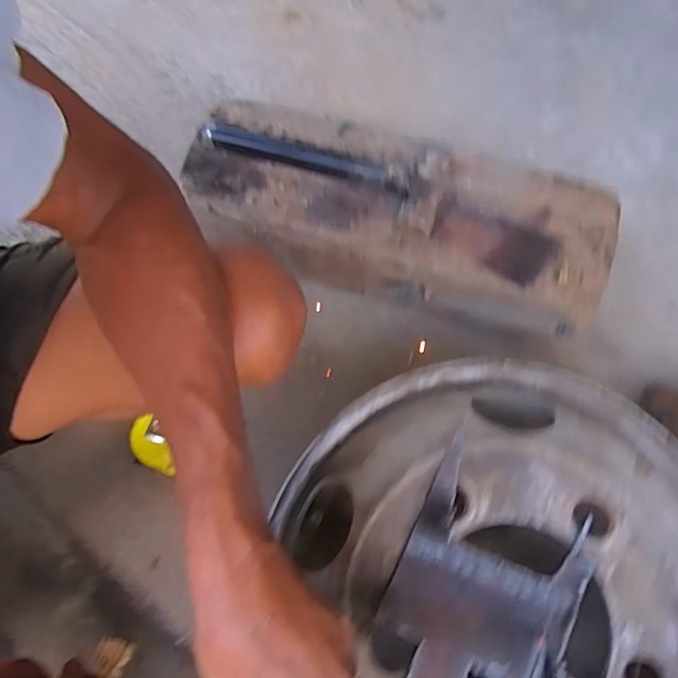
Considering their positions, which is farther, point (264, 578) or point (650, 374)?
point (650, 374)

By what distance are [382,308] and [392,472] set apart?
11.49 inches

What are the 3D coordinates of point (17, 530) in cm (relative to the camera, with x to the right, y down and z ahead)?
(-37.4, 22.3, 62.3)

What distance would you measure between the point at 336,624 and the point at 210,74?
2.506 ft

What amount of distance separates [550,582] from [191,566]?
300 mm

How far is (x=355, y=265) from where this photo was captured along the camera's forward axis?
0.627 m

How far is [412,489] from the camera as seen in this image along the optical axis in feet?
1.508

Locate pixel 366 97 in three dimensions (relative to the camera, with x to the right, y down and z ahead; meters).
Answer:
(0.043, -0.385, 0.855)

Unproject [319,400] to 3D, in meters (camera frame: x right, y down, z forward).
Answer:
(-0.025, 0.078, 0.675)

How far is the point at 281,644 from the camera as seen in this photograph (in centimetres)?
27.2

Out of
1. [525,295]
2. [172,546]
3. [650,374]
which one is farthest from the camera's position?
[650,374]

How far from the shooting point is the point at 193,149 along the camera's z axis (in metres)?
0.617

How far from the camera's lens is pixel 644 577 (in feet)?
1.429

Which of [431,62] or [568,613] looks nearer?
[568,613]

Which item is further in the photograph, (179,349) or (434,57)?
(434,57)

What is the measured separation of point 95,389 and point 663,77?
0.899 metres

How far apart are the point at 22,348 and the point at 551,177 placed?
21.90 inches

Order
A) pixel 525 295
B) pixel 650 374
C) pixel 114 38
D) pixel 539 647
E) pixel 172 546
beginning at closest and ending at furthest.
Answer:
pixel 539 647 → pixel 525 295 → pixel 172 546 → pixel 650 374 → pixel 114 38

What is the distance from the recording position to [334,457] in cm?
49.4

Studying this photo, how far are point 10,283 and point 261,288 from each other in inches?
8.06

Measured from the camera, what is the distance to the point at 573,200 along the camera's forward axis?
1.935ft

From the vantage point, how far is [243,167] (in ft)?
2.004

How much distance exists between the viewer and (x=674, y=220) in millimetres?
786
